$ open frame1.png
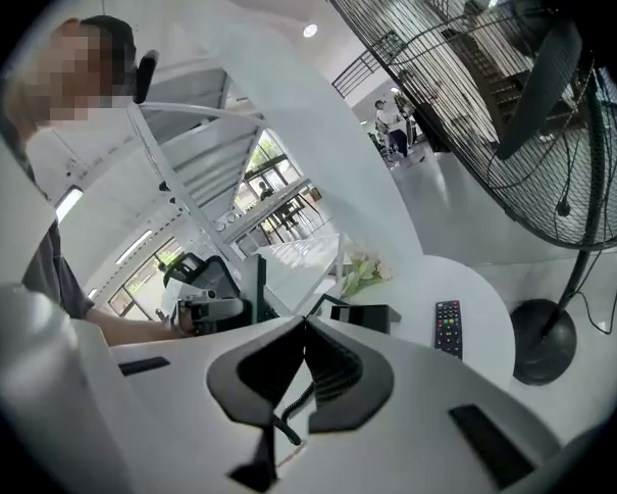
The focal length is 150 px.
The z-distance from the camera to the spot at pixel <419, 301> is 11 inches.
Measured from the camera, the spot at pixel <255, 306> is 9 inches away.
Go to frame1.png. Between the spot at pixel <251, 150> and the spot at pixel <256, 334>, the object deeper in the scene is the spot at pixel <251, 150>.
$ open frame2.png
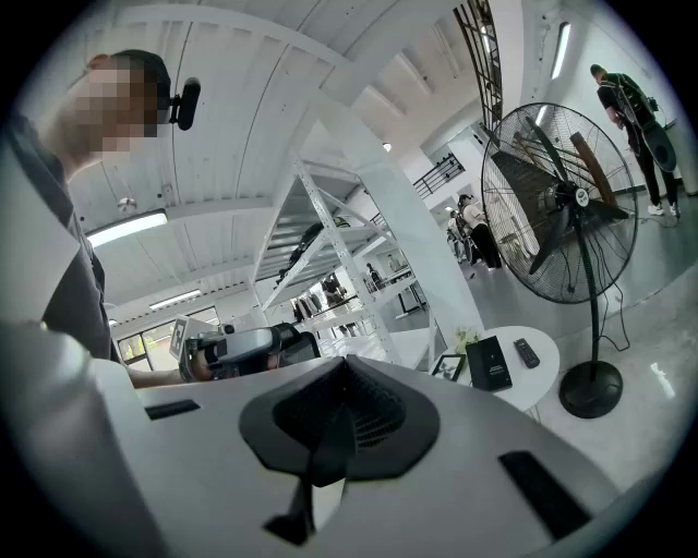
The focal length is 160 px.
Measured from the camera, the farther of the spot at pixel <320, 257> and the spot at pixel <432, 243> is the spot at pixel <320, 257>.
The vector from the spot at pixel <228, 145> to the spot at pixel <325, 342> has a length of 104 inches.
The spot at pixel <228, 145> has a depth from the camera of 47 inches.
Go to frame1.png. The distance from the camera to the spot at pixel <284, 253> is 56 inches.
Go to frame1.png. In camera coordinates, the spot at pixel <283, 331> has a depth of 3 inches.
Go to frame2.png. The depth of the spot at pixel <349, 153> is 43 inches.
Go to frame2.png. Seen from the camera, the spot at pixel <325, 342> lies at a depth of 85 inches.
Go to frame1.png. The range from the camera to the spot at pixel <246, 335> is 3 inches.
